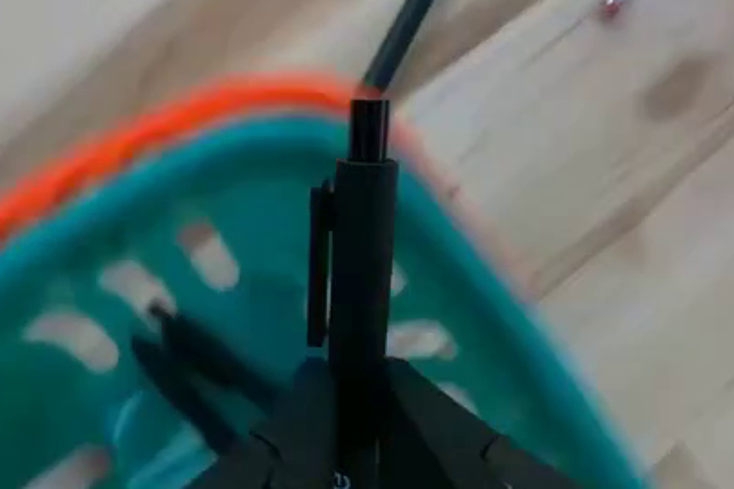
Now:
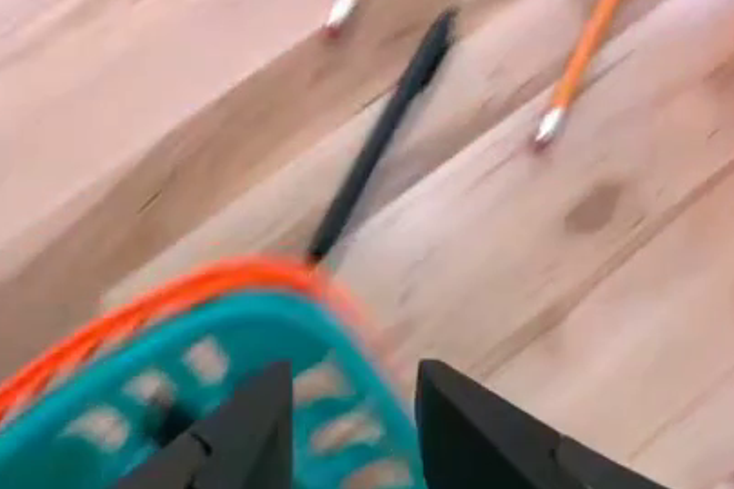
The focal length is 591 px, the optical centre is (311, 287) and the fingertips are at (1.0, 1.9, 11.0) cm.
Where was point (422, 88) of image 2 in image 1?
out of view
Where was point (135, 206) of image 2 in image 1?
[126, 83]
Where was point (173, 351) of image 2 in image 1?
[160, 213]
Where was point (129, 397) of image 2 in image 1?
[114, 296]
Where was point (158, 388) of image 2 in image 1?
[157, 295]
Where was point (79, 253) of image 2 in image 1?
[60, 138]
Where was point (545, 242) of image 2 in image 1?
[621, 126]
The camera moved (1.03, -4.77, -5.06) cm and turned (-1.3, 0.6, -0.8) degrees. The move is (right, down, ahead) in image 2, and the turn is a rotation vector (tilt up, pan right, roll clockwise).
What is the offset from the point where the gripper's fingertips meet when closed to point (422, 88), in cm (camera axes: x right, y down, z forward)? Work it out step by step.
Match in image 1: out of view, so can't triangulate
Depth: about 28.6 cm
Right of the camera = (x - centre x) * depth / focal length = (422 - 311) * 28.6 / 591 = 5.4 cm
Down from the camera = (y - centre y) * depth / focal length = (88 - 287) * 28.6 / 591 = -9.6 cm
From the fingertips = (right, down, depth) - fingertips = (5.4, -9.6, 28.6) - (1.0, 1.9, 11.0) = (4.4, -11.5, 17.6) cm
Between the fingers? no
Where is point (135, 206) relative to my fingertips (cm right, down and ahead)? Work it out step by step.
Match in image 1: (126, 83)
Lens distortion: small
With the camera's turn undone = (126, 83) rotated by (1.3, -0.6, 0.8) degrees = (121, 65)
Shift in y = 65 - 206 = -141 px
Pixels from centre = 65 - 287 = -222 px
Depth = (focal length * move down - pixels from centre * move ahead) / shift = (591 * (-4.77) - (-222) * (-5.06)) / (-141) = (-2819.07 - 1123.32) / (-141) = -3942.39 / (-141) = 28.0 cm
Right of the camera = (x - centre x) * depth / focal length = (135 - 311) * 28.0 / 591 = -8.3 cm
Down from the camera = (y - centre y) * depth / focal length = (206 - 287) * 28.0 / 591 = -3.8 cm
From the fingertips = (right, down, depth) - fingertips = (-8.3, -3.8, 28.0) - (1.0, 1.9, 11.0) = (-9.3, -5.7, 17.0) cm
Between the fingers? no
